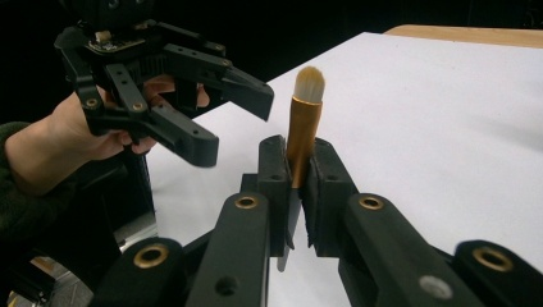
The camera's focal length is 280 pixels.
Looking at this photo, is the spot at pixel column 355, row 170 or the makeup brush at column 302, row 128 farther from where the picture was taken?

The spot at pixel column 355, row 170

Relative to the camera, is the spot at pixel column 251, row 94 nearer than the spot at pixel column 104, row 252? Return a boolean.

True

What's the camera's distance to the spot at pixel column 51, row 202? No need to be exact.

28 centimeters

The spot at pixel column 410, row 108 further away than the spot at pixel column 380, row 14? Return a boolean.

False

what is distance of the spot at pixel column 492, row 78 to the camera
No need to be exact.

32 centimeters

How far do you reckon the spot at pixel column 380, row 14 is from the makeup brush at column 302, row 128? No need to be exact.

150 centimeters

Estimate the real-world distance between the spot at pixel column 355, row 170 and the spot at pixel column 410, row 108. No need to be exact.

12 centimeters

